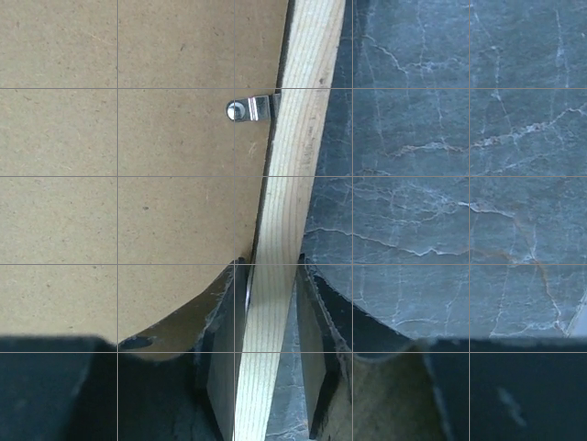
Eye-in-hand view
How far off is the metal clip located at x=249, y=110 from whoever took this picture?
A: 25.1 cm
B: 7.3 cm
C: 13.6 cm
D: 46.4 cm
C
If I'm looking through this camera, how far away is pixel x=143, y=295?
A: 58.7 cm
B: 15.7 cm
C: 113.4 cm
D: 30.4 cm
B
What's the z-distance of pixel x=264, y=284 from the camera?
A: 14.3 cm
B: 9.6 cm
A
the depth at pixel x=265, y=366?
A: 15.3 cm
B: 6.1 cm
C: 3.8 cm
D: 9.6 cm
A
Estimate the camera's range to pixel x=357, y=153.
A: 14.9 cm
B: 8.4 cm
A
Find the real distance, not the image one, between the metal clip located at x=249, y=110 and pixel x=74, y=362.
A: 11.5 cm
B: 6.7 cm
A
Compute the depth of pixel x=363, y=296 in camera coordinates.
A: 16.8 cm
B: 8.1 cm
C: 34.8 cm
A
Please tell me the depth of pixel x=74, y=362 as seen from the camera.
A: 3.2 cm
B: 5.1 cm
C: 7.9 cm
A
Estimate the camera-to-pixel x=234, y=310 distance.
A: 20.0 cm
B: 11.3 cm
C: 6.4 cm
B
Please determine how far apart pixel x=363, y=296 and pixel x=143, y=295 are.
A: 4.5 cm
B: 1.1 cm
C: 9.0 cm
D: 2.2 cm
C
